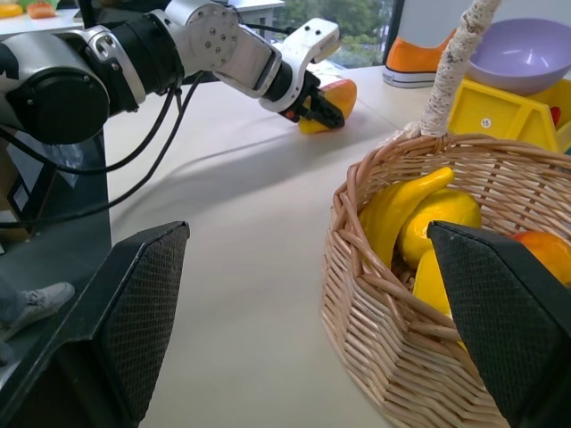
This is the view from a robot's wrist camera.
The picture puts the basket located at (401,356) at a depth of 167 mm.
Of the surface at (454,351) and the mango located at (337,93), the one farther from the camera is the mango located at (337,93).
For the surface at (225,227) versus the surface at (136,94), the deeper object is the surface at (225,227).
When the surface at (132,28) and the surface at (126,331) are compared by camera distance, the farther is the surface at (132,28).
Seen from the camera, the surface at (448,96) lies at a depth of 236 mm.
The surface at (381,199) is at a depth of 261 mm.
